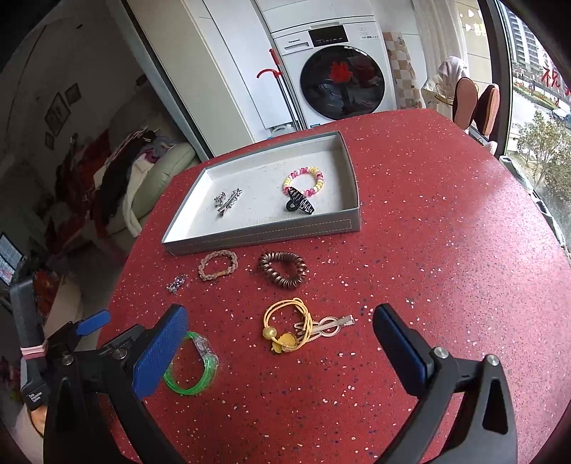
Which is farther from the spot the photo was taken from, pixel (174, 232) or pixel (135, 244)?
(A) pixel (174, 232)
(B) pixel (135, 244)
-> B
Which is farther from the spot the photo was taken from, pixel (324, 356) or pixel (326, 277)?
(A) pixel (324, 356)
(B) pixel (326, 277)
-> B
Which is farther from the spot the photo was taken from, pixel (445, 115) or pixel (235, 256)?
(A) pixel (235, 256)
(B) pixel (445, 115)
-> B
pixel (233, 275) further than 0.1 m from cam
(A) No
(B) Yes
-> B
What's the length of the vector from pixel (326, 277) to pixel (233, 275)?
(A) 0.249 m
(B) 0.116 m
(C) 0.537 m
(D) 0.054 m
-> B
